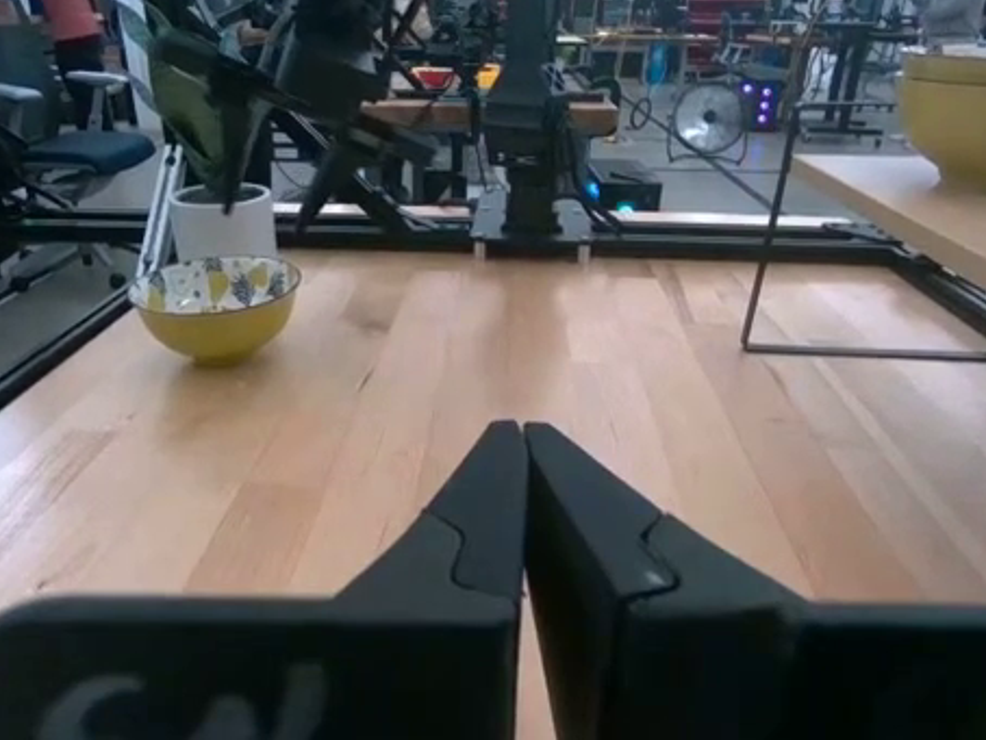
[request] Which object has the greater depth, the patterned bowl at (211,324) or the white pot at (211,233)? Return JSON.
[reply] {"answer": "white pot"}
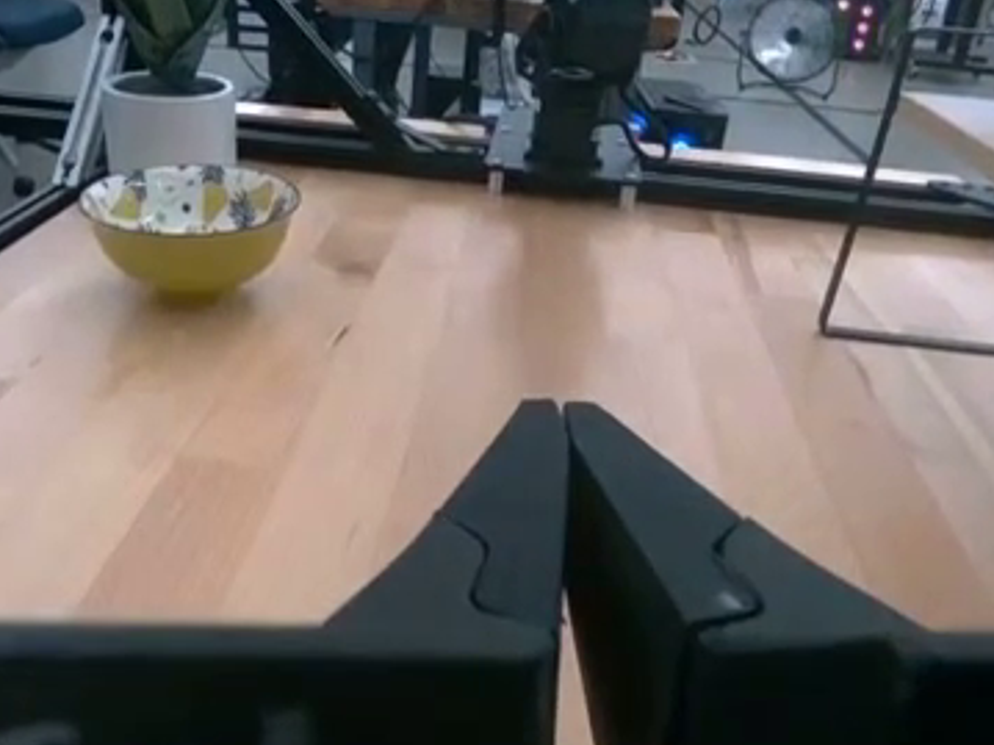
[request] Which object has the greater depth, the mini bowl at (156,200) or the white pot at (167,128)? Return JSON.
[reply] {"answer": "white pot"}
